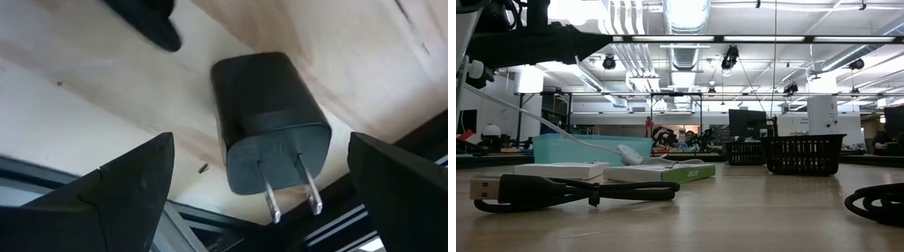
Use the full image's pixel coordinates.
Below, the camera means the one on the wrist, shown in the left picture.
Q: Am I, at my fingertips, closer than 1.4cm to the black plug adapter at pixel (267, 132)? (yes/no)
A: No
